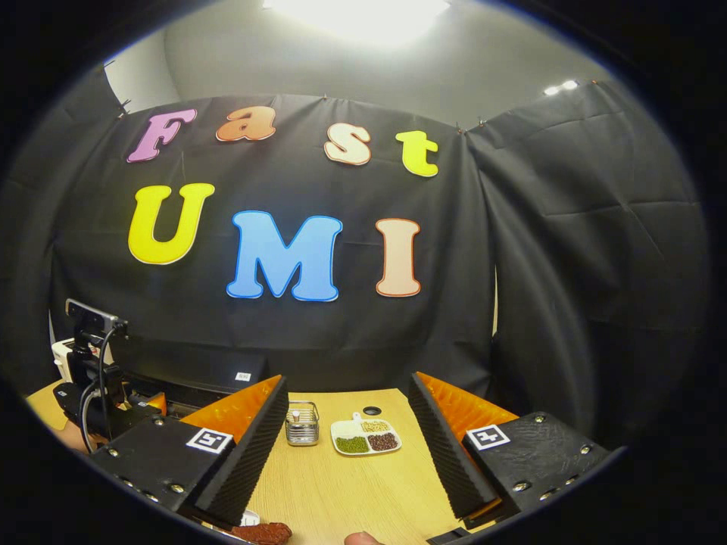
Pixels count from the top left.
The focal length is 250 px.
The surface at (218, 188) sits 0.642 m from the camera.
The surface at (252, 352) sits 0.637 m from the camera.
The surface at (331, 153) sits 0.771 m from the camera.
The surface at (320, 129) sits 0.774 m from the camera.
